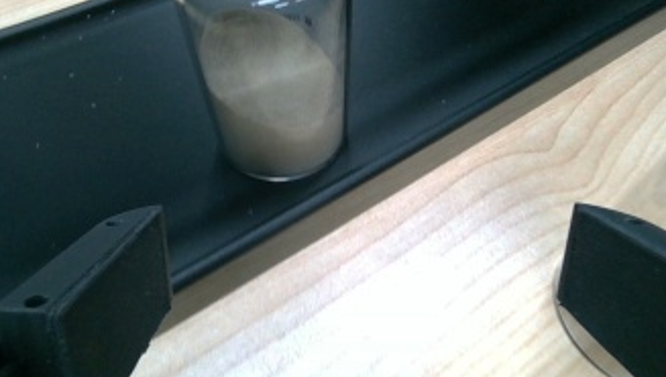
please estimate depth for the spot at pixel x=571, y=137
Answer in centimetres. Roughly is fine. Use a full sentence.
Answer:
The depth of the spot at pixel x=571, y=137 is 24 cm.
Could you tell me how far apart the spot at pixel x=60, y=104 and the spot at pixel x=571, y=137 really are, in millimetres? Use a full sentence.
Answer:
The distance separating the spot at pixel x=60, y=104 and the spot at pixel x=571, y=137 is roughly 267 mm.
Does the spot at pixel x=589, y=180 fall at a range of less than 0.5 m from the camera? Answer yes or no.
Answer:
yes
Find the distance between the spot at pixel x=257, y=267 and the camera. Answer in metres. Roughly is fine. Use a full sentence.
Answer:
From the viewpoint of this photo, the spot at pixel x=257, y=267 is 0.18 m away.
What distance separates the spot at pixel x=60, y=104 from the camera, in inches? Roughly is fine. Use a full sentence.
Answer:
The spot at pixel x=60, y=104 appears at a camera distance of 9 in.
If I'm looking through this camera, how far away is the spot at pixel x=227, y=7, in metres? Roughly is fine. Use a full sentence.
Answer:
The camera is separated from the spot at pixel x=227, y=7 by 0.14 m.
